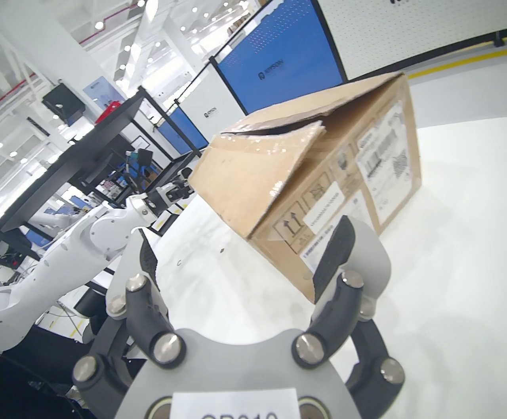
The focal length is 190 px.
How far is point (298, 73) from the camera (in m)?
2.104
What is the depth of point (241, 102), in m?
2.855
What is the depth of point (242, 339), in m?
0.292
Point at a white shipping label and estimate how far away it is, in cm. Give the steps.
Pixel: (321, 213)
Edges: (309, 227), (340, 189)
Apparent span = sqrt((340 - 309)^2 + (227 - 189)^2) = 49 px
Actual span ≈ 5.3 cm
Depth = focal length * actual span / apparent span = 190 * 5.3 / 49 = 20.6 cm
